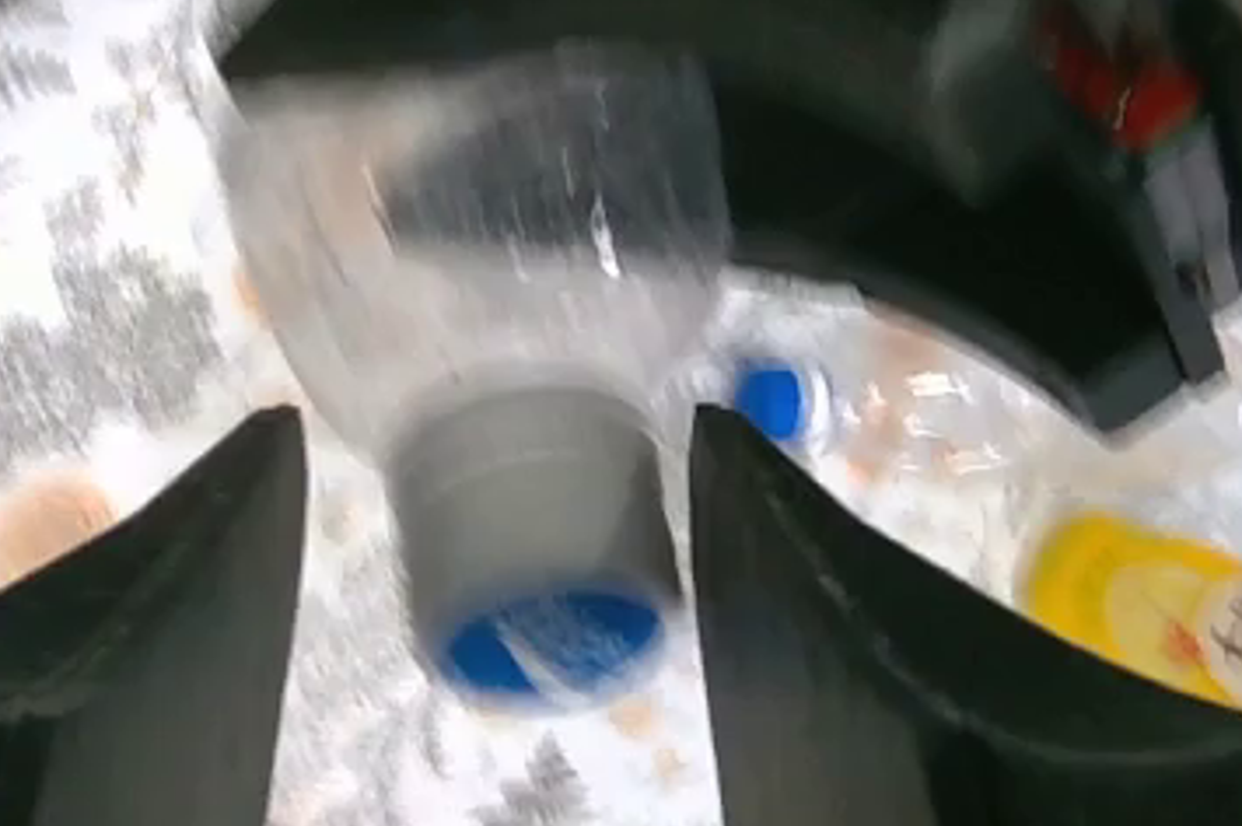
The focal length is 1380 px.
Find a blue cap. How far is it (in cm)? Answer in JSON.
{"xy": [771, 386], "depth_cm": 48.9}
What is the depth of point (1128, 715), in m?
0.069
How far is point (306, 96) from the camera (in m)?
0.177
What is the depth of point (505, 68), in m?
0.165
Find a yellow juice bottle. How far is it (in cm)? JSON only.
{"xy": [1166, 610], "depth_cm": 51.9}
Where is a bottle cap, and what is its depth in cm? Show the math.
Pixel: (530, 509)
Opposite edges: (510, 395), (560, 706)
Size in pixels = √((560 − 510)² + (706 − 395)²) = 315 px
True size ≈ 3.4 cm
Depth = focal length × true size / size in pixels = 1380 × 3.4 / 315 = 14.9 cm
